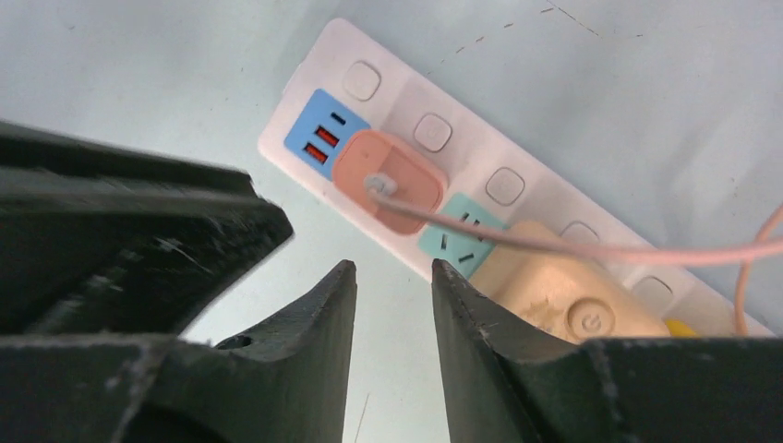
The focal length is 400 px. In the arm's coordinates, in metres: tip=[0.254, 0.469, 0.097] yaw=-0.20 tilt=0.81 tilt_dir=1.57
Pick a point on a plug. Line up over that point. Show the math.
Plug: pixel (561, 293)
Where the gripper would land: (413, 249)
Offset right in the picture ≈ 0.059 m
Offset up in the picture ≈ -0.003 m
Picture right, in the arm's axes = (cos(yaw), sin(yaw)) = (cos(-0.20), sin(-0.20)) = (0.980, -0.199)
Picture up, in the arm's axes = (-sin(yaw), cos(yaw)) = (0.199, 0.980)
Move = offset right × picture right + offset up × picture up = 0.059 × (0.980, -0.199) + (-0.003) × (0.199, 0.980) = (0.057, -0.015) m
Goal = tip + move = (0.254, 0.469) + (0.057, -0.015) = (0.311, 0.454) m
Distance to move = √(0.057² + (-0.015)²) = 0.059 m
Lined up already (within 0.02 m)? 0.059 ≥ 0.02, so no
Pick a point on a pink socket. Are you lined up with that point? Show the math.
Pink socket: pixel (376, 152)
Where the gripper would land: (413, 249)
Offset right in the picture ≈ -0.007 m
Offset up in the picture ≈ 0.044 m
Picture right, in the arm's axes = (cos(yaw), sin(yaw)) = (cos(-0.20), sin(-0.20)) = (0.980, -0.199)
Picture up, in the arm's axes = (-sin(yaw), cos(yaw)) = (0.199, 0.980)
Move = offset right × picture right + offset up × picture up = -0.007 × (0.980, -0.199) + 0.044 × (0.199, 0.980) = (0.002, 0.045) m
Goal = tip + move = (0.254, 0.469) + (0.002, 0.045) = (0.256, 0.514) m
Distance to move = √(0.002² + 0.045²) = 0.045 m
Lined up (within 0.02 m)? 0.045 ≥ 0.02, so no
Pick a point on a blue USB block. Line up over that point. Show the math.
Blue USB block: pixel (327, 124)
Where the gripper would land: (413, 249)
Offset right in the picture ≈ -0.042 m
Offset up in the picture ≈ 0.062 m
Picture right, in the arm's axes = (cos(yaw), sin(yaw)) = (cos(-0.20), sin(-0.20)) = (0.980, -0.199)
Picture up, in the arm's axes = (-sin(yaw), cos(yaw)) = (0.199, 0.980)
Move = offset right × picture right + offset up × picture up = -0.042 × (0.980, -0.199) + 0.062 × (0.199, 0.980) = (-0.029, 0.069) m
Goal = tip + move = (0.254, 0.469) + (-0.029, 0.069) = (0.225, 0.538) m
Distance to move = √((-0.029)² + 0.069²) = 0.075 m
Lined up already (within 0.02 m)? 0.075 ≥ 0.02, so no
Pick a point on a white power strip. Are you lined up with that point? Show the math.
White power strip: pixel (352, 80)
Where the gripper would land: (413, 249)
Offset right in the picture ≈ -0.029 m
Offset up in the picture ≈ 0.082 m
Picture right, in the arm's axes = (cos(yaw), sin(yaw)) = (cos(-0.20), sin(-0.20)) = (0.980, -0.199)
Picture up, in the arm's axes = (-sin(yaw), cos(yaw)) = (0.199, 0.980)
Move = offset right × picture right + offset up × picture up = -0.029 × (0.980, -0.199) + 0.082 × (0.199, 0.980) = (-0.012, 0.086) m
Goal = tip + move = (0.254, 0.469) + (-0.012, 0.086) = (0.242, 0.555) m
Distance to move = √((-0.012)² + 0.086²) = 0.087 m
Lined up (within 0.02 m)? 0.087 ≥ 0.02, so no
